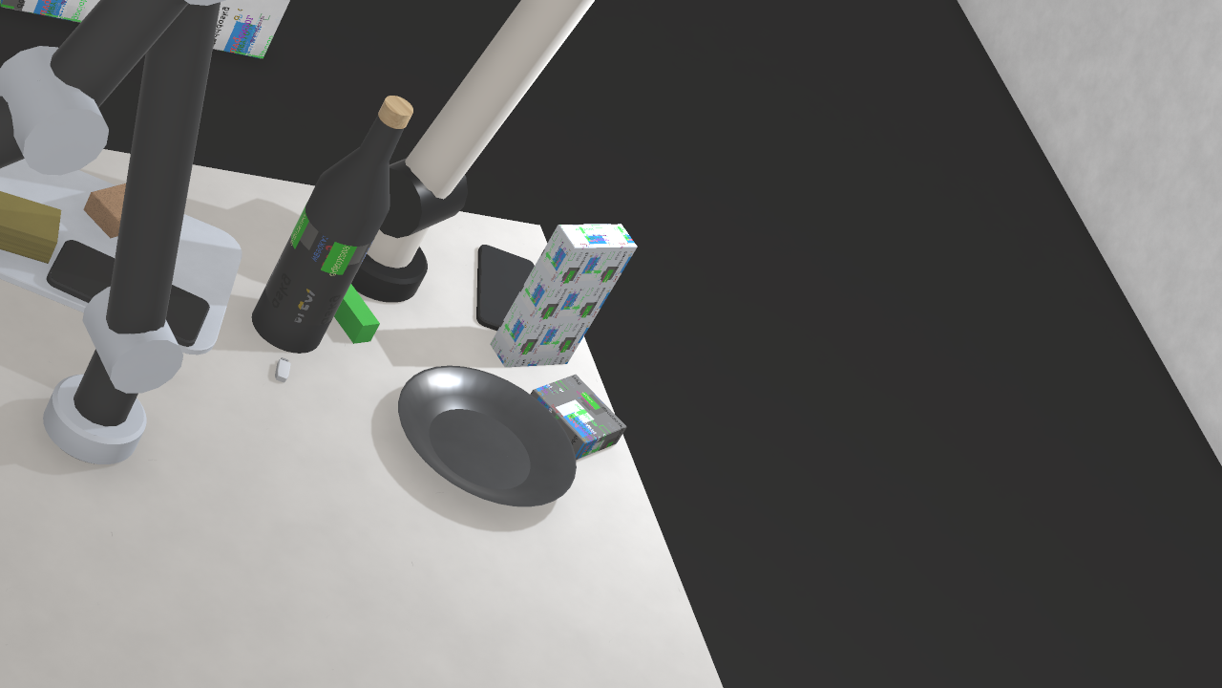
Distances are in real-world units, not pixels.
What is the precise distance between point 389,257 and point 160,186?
58.8 centimetres

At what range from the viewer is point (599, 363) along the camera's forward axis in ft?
14.689

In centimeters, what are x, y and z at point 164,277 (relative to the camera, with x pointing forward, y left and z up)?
(233.1, 39.4, 5.9)

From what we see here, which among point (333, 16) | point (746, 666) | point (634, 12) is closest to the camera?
point (746, 666)

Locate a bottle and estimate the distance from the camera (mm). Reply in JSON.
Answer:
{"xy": [331, 239], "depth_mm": 2610}

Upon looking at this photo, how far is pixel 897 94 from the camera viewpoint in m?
5.697

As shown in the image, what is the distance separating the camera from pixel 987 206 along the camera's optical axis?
5.504 meters

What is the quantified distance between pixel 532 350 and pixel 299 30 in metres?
2.119

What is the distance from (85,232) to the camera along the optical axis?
2594 mm

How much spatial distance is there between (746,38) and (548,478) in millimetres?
2982

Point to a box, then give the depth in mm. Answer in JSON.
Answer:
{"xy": [562, 294], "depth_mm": 2794}

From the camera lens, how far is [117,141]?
4331mm

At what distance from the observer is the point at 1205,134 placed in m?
5.346

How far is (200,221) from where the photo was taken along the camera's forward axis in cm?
268.9

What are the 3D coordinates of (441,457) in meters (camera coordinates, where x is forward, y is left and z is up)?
(2.677, 0.172, -0.115)

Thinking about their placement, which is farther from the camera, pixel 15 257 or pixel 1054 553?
pixel 1054 553

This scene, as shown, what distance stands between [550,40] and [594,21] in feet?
8.968

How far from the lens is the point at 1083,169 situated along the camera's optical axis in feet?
18.612

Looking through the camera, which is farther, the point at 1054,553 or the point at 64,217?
the point at 1054,553
